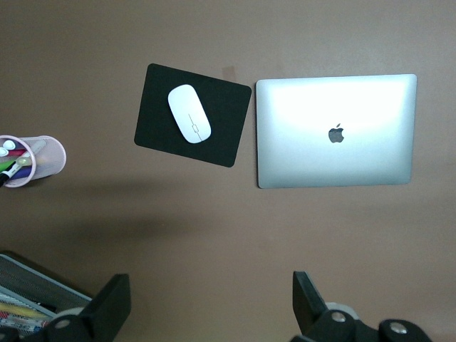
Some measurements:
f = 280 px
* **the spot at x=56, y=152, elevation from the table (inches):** 0.9
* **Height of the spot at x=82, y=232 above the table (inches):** 0.0
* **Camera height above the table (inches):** 21.6
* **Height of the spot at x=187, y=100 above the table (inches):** 0.8
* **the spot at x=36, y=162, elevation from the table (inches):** 3.5
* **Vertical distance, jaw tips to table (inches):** 15.7
